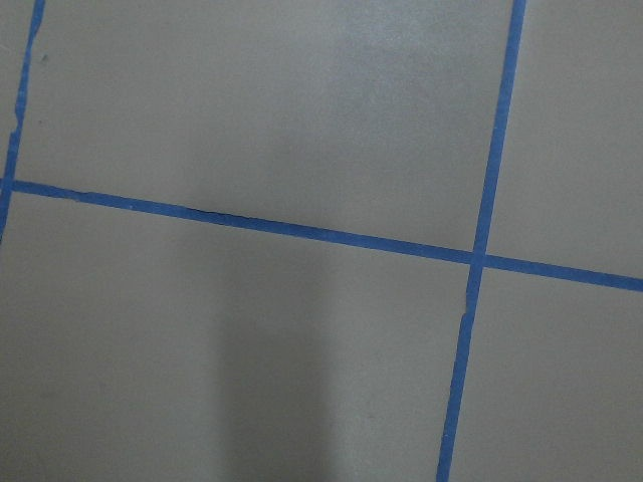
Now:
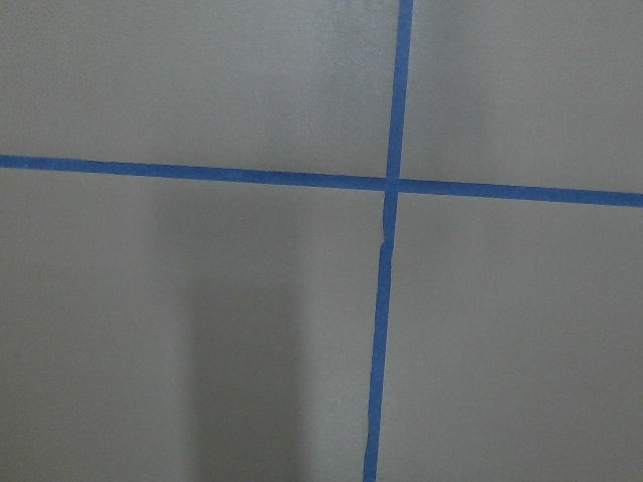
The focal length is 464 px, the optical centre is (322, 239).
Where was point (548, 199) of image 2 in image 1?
[626, 287]
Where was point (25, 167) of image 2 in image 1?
[128, 208]
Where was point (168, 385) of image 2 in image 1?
[244, 430]
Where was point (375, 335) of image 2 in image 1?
[449, 402]
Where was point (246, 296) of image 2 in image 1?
[328, 352]
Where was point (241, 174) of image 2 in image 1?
[334, 235]
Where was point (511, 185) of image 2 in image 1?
[593, 271]
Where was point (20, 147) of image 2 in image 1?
[126, 189]
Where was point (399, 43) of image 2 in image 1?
[496, 127]
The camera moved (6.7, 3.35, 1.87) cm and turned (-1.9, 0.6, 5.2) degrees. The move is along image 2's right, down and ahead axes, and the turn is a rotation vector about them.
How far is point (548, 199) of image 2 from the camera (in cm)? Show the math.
In image 1: (626, 287)
Lens distortion: small
Without the rotation = (626, 287) rotated by (1.9, -0.6, -5.2) degrees = (621, 244)
Disparity in x = 621 - 548 = 73 px
Pixels from centre = 621 - 322 = 299 px
Depth = (focal length · move right - pixels from centre · move ahead) / disparity = (464 · 6.7 - 299 · 1.87) / 73 = (3108.8 - 559.13) / 73 = 2549.67 / 73 = 34.9 cm
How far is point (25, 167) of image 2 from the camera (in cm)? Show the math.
In image 1: (128, 208)
Lens distortion: small
Without the rotation = (128, 208) rotated by (1.9, -0.6, -5.2) degrees = (119, 210)
Disparity in x = 119 - 25 = 94 px
Pixels from centre = 119 - 322 = -203 px
Depth = (focal length · move right - pixels from centre · move ahead) / disparity = (464 · 6.7 - (-203) · 1.87) / 94 = (3108.8 - (-379.61)) / 94 = 3488.41 / 94 = 37.1 cm
